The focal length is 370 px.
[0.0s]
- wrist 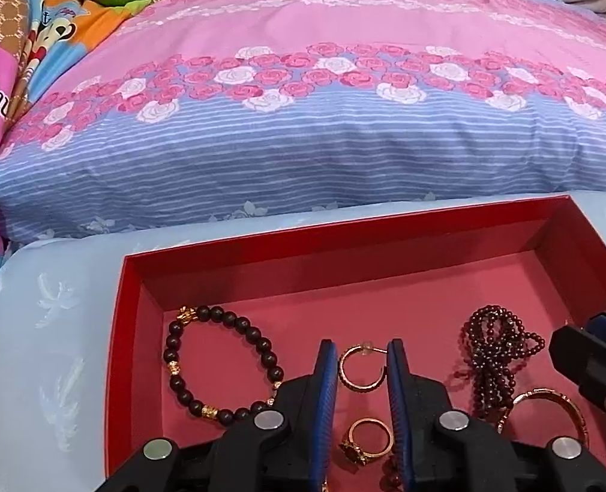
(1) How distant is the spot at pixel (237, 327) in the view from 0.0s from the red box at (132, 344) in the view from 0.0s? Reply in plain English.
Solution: Roughly 5.6 centimeters in a straight line.
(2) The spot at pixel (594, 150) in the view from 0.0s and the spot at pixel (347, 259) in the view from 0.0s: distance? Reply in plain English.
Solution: Close to 25.5 centimeters.
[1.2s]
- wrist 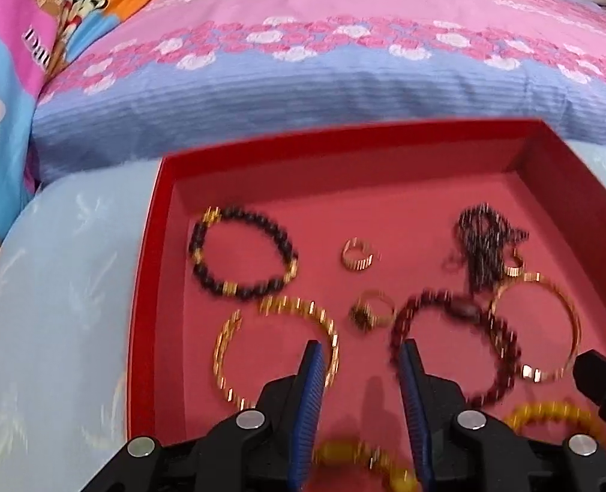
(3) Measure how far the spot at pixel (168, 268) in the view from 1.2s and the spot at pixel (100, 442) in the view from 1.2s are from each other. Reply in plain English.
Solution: The distance is about 9.7 centimeters.
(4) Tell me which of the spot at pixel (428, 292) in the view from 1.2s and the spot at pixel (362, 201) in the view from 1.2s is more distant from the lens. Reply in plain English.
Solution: The spot at pixel (362, 201) in the view from 1.2s is more distant.
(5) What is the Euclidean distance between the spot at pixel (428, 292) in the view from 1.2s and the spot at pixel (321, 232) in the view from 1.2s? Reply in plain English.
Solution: 6.9 centimeters
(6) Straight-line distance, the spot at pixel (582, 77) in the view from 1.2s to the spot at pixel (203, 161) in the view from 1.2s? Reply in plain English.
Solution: Just about 39.1 centimeters.
